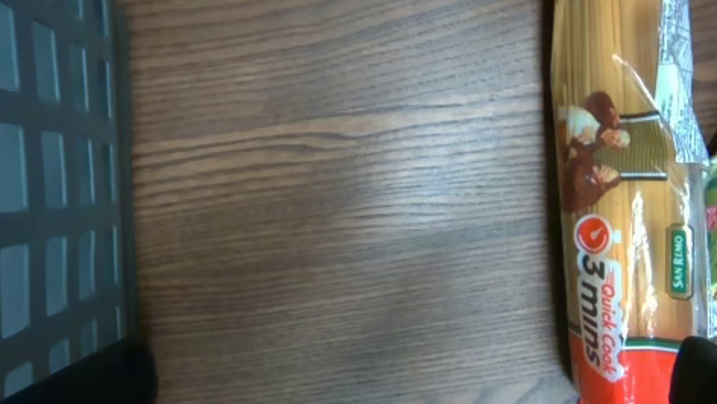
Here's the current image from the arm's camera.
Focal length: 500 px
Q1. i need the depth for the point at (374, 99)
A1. About 26.5 cm

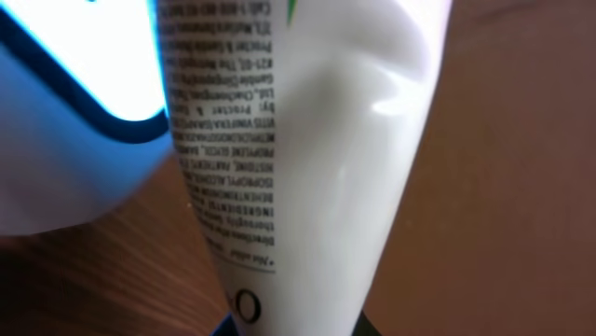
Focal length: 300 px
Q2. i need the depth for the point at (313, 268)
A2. About 6.0 cm

